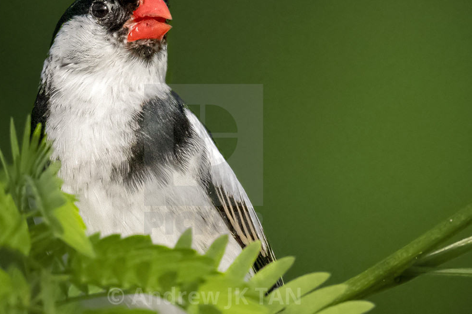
1. What's the camera depth reading for the bird?
about 4.0 in
